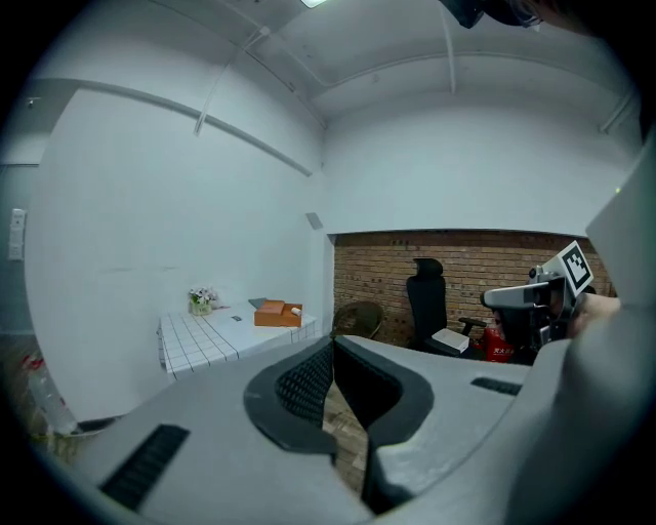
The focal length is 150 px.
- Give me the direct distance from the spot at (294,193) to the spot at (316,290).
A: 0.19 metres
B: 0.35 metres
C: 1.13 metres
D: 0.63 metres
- C
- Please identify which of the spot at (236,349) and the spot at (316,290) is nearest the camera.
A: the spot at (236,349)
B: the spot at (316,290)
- A
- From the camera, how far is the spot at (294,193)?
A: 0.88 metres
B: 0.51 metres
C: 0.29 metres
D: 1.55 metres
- D
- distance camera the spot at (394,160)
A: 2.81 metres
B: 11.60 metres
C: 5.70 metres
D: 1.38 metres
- D
